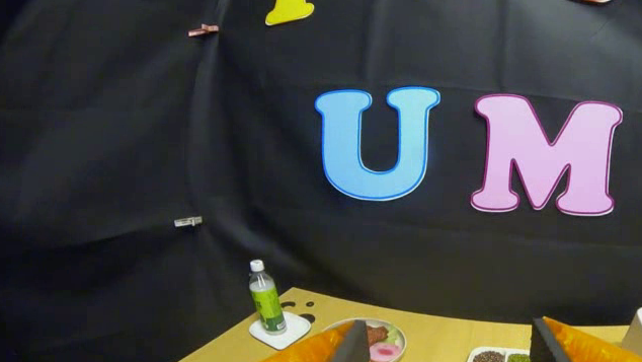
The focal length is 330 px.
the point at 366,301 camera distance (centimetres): 94
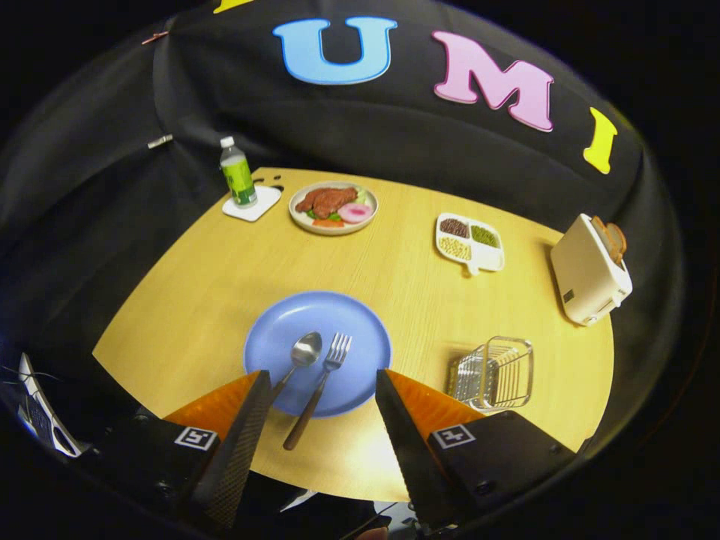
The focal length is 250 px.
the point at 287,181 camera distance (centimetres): 69
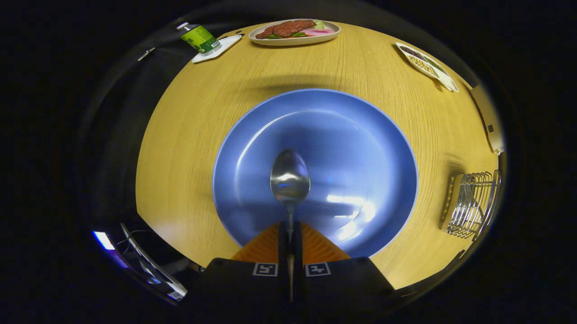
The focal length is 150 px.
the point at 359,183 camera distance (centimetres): 14
